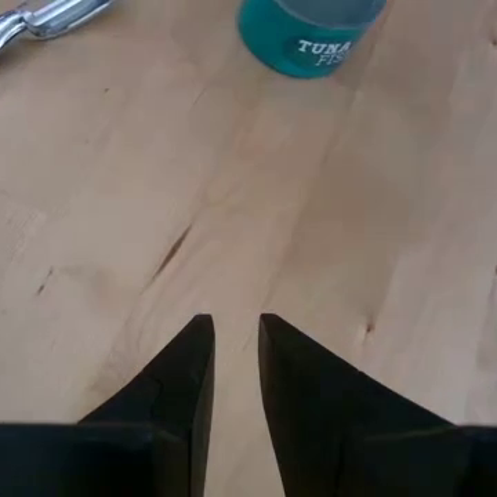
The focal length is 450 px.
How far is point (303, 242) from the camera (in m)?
0.195
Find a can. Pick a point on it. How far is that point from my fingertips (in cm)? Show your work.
Where the fingertips would meet: at (233, 330), depth ≈ 11.0 cm
Can: at (312, 33), depth ≈ 20.0 cm
Forward = object depth − fingertip depth = 20.0 − 11.0 = 9.0 cm
Right of the fingertips ≈ 4.4 cm
Down from the fingertips ≈ -11.8 cm
Total distance = √(forward² + right² + down²) = √(9.0² + 4.4² + (-11.8)²) = 15.5 cm
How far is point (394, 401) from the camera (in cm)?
6.4
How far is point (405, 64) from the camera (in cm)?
24.1
